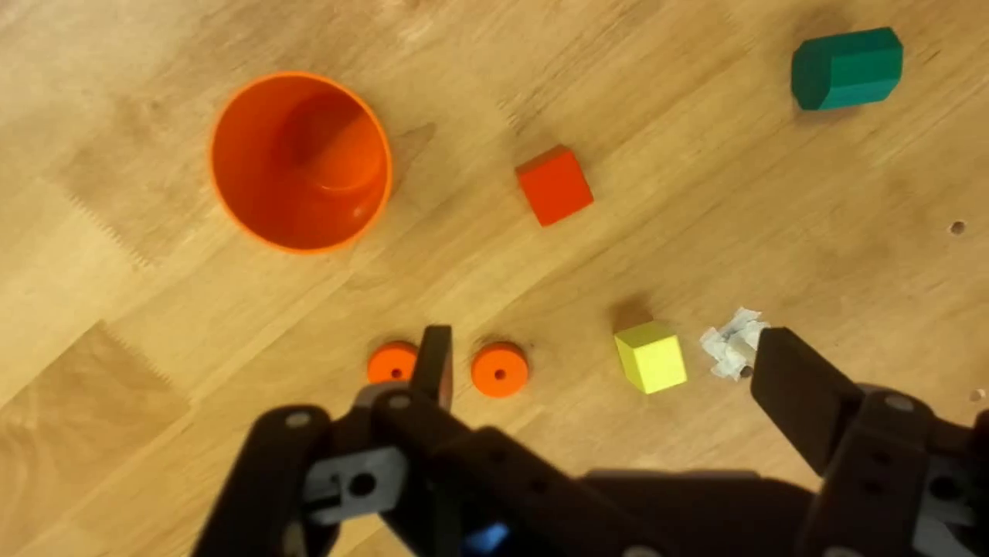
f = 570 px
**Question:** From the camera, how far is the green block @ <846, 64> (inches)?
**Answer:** 11.4 in

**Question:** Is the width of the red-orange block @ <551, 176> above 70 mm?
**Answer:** no

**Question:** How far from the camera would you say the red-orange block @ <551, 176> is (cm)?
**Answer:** 30.6 cm

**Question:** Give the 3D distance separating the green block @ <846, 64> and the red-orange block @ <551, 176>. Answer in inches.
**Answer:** 6.3 in

